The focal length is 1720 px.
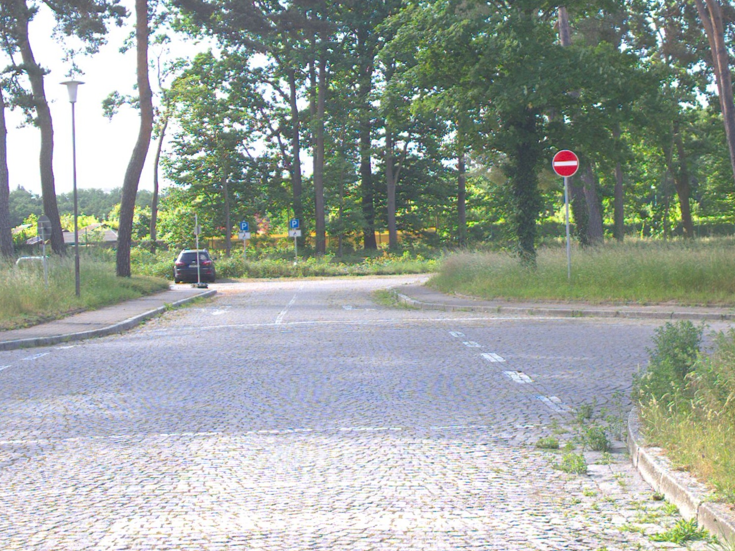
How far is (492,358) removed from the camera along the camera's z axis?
20999 millimetres

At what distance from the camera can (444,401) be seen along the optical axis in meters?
15.8

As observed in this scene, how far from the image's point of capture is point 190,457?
12.1 metres

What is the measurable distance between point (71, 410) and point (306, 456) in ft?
15.4

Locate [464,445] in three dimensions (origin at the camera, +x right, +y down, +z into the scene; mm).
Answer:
(702, 1230, 12565)

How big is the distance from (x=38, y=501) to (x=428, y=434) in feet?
12.8

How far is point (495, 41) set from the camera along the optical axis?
4212 cm

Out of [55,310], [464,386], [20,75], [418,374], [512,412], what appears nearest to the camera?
[512,412]

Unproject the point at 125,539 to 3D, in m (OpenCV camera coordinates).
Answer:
(-1.24, 1.34, 8.82)

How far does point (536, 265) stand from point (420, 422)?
30.0 meters

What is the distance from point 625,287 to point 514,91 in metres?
6.33

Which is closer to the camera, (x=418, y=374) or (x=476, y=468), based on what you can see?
(x=476, y=468)

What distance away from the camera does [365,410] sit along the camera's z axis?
15222mm

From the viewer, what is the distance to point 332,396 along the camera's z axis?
16632 mm

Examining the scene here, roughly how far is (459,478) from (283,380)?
25.2ft

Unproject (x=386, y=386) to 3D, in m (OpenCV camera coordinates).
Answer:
(0.19, 1.12, 17.63)

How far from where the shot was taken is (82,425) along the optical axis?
14647 mm

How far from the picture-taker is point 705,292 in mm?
34549

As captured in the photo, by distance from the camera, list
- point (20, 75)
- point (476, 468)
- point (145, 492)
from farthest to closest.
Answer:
point (20, 75) → point (476, 468) → point (145, 492)

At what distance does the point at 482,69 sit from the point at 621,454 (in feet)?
107

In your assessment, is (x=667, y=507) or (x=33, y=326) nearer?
(x=667, y=507)

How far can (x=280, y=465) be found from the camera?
1171cm

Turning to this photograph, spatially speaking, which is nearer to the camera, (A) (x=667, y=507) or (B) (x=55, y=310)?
(A) (x=667, y=507)
